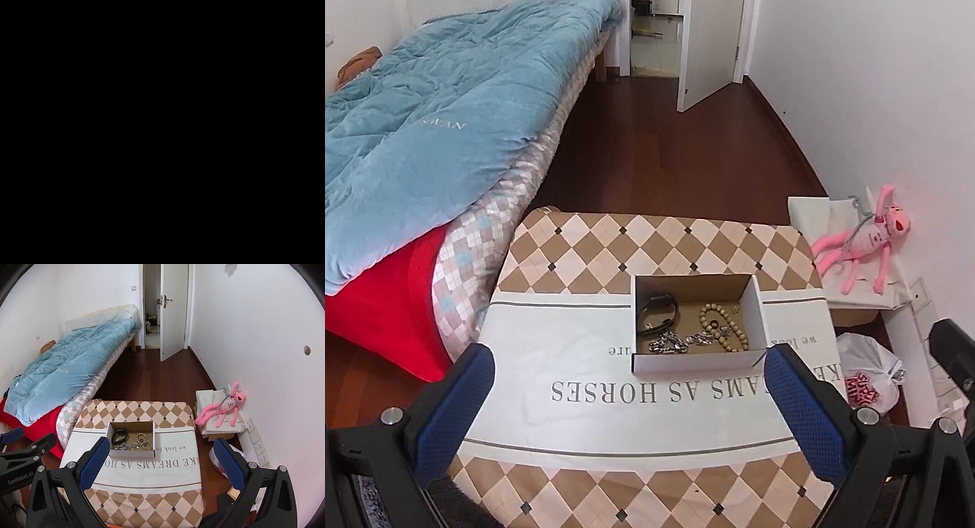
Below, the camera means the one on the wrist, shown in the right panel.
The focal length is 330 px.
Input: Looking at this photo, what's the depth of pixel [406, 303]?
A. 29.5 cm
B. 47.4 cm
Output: B
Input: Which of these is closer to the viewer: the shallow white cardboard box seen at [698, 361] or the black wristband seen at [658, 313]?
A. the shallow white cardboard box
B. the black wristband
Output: A
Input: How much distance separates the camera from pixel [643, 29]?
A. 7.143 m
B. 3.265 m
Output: B
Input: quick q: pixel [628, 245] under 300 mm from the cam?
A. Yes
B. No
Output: B
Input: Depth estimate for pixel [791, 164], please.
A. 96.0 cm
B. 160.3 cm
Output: B
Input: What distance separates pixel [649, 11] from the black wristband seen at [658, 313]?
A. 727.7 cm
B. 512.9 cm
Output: B
